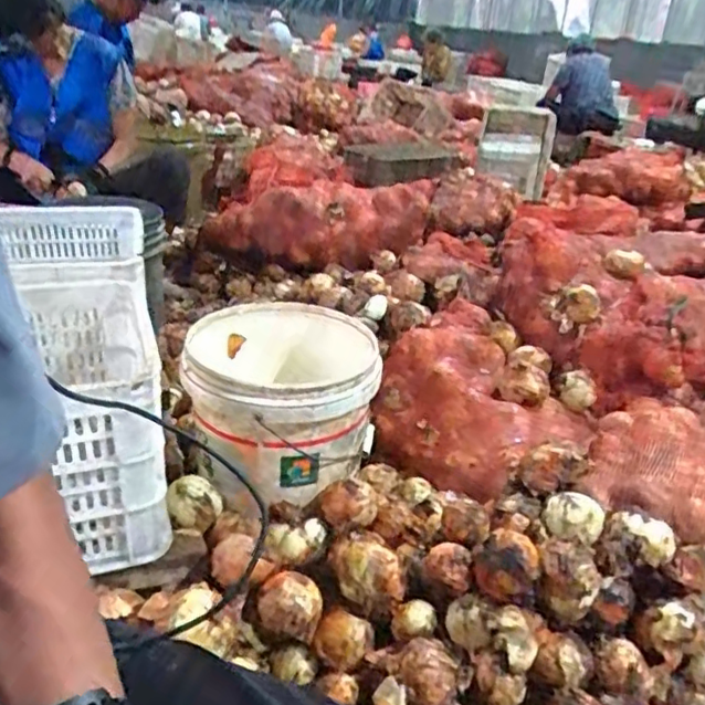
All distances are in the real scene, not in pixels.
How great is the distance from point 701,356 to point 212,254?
1389mm

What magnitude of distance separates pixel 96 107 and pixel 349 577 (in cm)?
162.6

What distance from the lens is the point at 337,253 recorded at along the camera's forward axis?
191.1 cm

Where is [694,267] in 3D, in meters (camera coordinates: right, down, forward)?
(0.918, -0.227, 1.767)

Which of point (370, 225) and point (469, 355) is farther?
point (370, 225)

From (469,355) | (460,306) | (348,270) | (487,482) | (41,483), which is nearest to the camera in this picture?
(41,483)

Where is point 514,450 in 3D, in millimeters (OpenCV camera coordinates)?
(277, 167, 1127)

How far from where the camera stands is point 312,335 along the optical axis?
117.1cm

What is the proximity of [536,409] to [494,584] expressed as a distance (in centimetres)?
45.7

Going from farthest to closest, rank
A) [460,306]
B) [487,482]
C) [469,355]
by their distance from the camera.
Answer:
[460,306]
[469,355]
[487,482]

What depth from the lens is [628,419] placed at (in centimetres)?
115.6

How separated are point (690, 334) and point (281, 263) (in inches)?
43.64

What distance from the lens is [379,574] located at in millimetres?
892

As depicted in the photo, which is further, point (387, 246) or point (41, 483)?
point (387, 246)

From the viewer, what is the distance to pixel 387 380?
131.3 centimetres

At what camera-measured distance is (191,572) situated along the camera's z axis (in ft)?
2.996

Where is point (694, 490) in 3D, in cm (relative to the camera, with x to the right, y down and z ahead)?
(52.3, 21.0, 100.6)

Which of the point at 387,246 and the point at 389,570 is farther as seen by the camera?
the point at 387,246

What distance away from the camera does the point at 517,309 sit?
1430 millimetres

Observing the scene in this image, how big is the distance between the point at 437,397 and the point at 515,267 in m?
0.406

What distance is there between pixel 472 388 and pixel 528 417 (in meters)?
0.123

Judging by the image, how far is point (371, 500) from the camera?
39.74 inches

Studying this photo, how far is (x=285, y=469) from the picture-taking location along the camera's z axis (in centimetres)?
98.3
